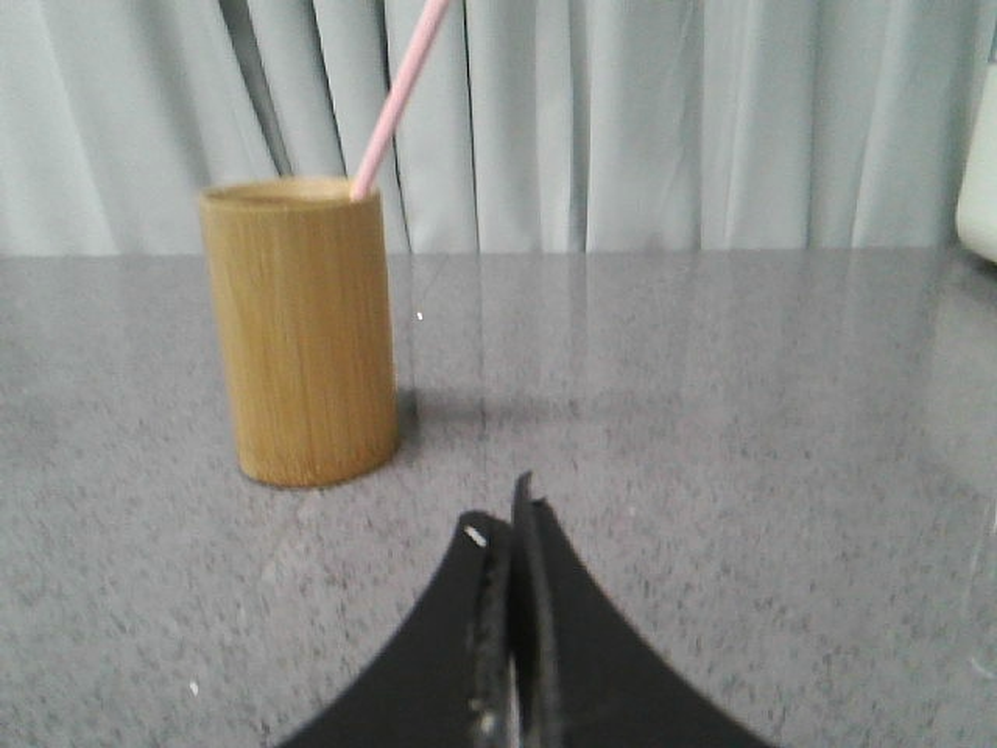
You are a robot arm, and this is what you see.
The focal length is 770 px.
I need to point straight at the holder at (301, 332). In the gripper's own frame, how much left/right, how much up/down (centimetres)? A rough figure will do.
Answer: The in-plane displacement from the gripper axis to the holder at (301, 332) amounts to 9 cm to the left and 4 cm down.
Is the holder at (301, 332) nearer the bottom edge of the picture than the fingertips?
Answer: No.
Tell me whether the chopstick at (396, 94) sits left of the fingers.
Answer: Yes
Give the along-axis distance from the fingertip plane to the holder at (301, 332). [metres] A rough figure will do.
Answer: Along where the gripper points, the separation between its tips and the holder at (301, 332) is 0.22 m.
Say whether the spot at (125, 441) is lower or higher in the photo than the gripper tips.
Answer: In the photo, the spot at (125, 441) appears higher than the gripper tips.
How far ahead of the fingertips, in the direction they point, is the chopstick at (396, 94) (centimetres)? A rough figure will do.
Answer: Along the tool axis, the chopstick at (396, 94) sits beyond the tool tip by 24 cm.
